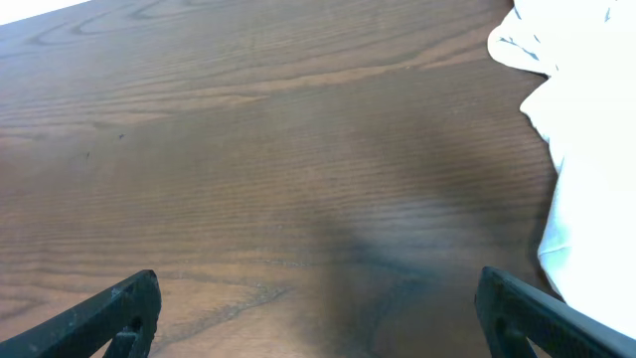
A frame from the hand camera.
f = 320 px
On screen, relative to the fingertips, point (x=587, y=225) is higher.
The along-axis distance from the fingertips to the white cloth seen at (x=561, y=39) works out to 18.3 cm.
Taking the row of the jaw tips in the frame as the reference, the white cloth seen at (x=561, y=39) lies above it.
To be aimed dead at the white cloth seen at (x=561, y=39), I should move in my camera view up.
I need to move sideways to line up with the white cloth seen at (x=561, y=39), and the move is 17.8 cm right.
